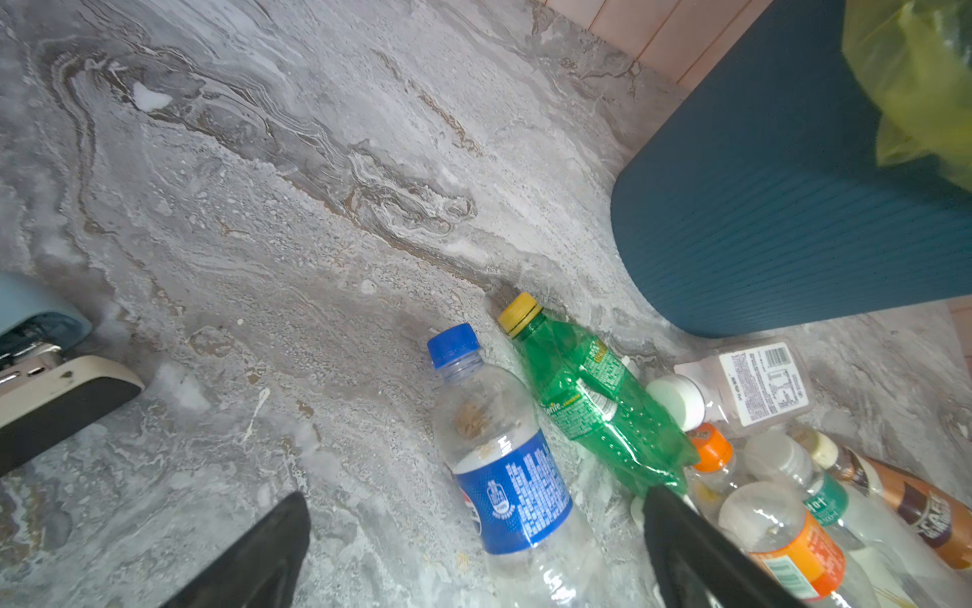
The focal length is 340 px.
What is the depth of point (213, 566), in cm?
6.9
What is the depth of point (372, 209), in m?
0.252
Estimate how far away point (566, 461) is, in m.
0.249
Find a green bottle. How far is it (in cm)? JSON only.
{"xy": [599, 406], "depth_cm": 21.6}
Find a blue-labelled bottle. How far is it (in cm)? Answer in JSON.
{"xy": [544, 560], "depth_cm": 18.1}
